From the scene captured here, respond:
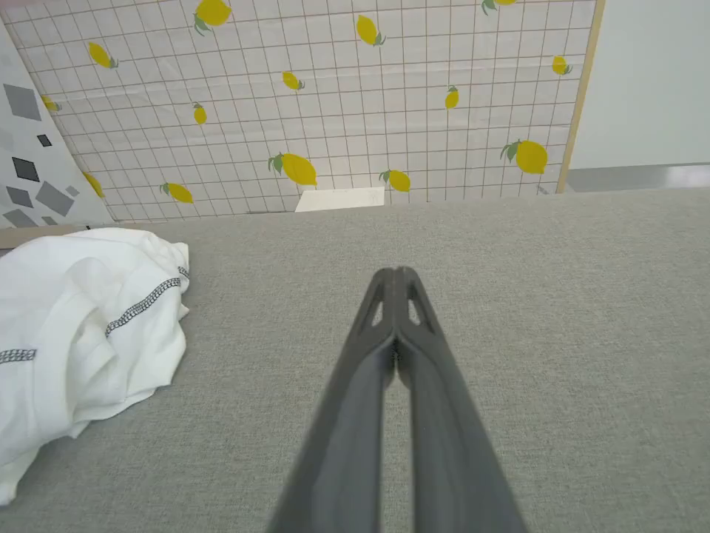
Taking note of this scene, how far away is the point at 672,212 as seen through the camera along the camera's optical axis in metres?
0.35

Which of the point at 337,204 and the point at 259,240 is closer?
the point at 259,240

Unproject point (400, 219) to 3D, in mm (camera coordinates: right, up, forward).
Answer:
(51, 54, 408)

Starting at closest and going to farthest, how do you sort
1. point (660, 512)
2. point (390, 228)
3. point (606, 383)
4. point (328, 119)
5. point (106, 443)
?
1. point (660, 512)
2. point (606, 383)
3. point (106, 443)
4. point (390, 228)
5. point (328, 119)

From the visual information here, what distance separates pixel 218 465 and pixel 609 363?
25.2 cm

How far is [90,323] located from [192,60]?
2.483 ft

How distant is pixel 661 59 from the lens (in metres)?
0.84

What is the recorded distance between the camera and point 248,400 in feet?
0.81

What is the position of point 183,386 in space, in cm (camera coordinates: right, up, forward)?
(-11.9, -8.4, 26.1)

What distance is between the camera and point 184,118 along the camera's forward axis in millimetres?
878

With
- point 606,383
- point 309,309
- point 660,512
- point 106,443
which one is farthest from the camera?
point 309,309

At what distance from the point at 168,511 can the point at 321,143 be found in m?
0.82

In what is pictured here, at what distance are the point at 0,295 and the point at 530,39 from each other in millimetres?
905

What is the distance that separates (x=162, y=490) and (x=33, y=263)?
19.5 centimetres

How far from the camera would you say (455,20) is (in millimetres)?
699

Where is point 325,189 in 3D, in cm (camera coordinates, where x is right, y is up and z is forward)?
(-7.9, 20.9, 97.1)

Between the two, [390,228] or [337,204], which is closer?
[390,228]

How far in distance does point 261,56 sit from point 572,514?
0.89 meters

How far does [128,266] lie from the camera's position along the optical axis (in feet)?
0.97

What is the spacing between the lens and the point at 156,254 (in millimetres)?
326

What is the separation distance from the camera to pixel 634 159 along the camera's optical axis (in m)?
1.01

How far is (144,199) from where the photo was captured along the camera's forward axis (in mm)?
1034

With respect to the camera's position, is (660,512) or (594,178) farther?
(594,178)
